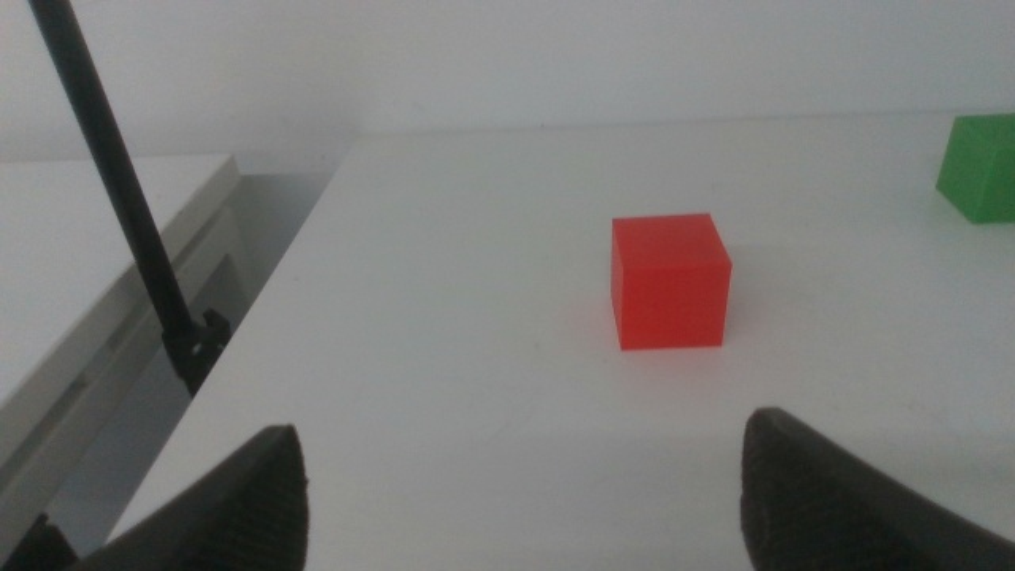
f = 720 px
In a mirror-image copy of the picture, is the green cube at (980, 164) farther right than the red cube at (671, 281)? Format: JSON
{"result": "no"}
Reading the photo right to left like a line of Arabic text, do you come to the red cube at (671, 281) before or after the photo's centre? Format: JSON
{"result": "before"}
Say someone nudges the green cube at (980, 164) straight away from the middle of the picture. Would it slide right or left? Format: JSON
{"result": "right"}
